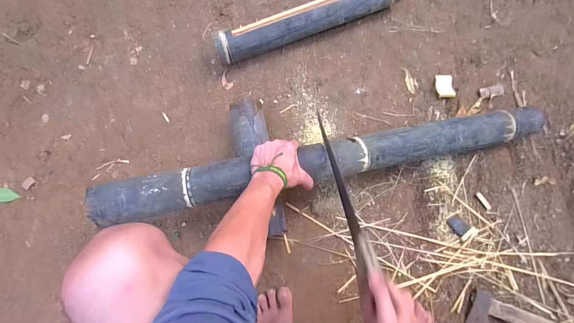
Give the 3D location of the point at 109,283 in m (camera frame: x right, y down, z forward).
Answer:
(-0.178, 0.123, 0.291)

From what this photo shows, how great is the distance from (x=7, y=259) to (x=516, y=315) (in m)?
1.155

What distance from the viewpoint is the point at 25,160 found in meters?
0.718

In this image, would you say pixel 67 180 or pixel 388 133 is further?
pixel 67 180

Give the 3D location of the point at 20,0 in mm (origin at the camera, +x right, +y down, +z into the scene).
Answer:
(-733, -443, 796)

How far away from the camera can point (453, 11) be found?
80.1 cm

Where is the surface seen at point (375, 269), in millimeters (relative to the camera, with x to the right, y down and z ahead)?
(128, 156, 417)

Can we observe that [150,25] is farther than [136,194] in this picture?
Yes

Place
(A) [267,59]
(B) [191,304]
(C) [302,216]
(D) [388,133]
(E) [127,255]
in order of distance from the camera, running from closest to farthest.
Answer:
1. (B) [191,304]
2. (E) [127,255]
3. (D) [388,133]
4. (C) [302,216]
5. (A) [267,59]

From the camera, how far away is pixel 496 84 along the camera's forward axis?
771mm

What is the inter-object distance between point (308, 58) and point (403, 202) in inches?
17.48

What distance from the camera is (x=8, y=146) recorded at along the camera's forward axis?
723 millimetres

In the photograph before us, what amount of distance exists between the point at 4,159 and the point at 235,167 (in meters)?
0.621

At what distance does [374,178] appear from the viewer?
718mm

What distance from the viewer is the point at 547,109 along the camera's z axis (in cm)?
75.0

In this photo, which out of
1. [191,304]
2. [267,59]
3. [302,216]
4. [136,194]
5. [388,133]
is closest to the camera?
[191,304]

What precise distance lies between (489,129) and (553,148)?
226mm

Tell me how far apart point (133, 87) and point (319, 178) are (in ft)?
1.788

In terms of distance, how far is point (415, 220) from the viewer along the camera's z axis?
2.279 feet

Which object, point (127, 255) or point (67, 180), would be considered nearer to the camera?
point (127, 255)

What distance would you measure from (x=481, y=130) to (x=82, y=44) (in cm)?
101.9

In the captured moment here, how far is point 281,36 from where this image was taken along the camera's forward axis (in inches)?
28.46

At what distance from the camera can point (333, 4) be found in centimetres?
71.3
